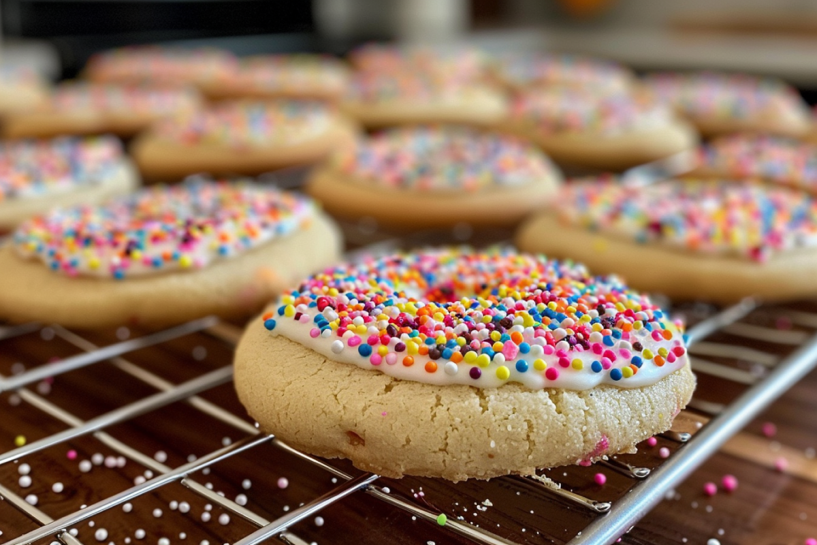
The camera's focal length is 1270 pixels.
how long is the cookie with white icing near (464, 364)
73 mm
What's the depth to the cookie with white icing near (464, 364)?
201 mm
